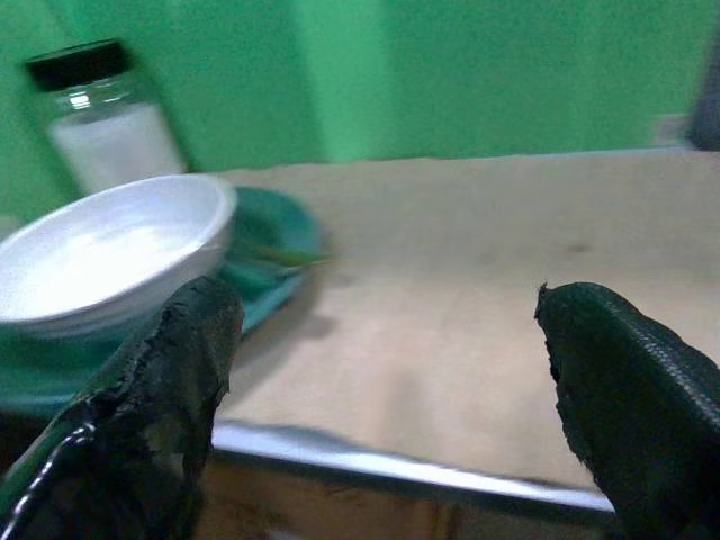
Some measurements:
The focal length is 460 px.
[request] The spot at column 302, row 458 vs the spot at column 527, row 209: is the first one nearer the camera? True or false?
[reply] true
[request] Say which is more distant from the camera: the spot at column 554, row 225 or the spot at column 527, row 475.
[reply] spot at column 554, row 225
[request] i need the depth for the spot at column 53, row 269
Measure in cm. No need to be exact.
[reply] 31
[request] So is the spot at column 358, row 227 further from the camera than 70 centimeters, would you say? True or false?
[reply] false
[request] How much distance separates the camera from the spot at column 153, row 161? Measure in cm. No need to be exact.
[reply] 49
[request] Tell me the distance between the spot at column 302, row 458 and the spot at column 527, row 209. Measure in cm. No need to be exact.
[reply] 25
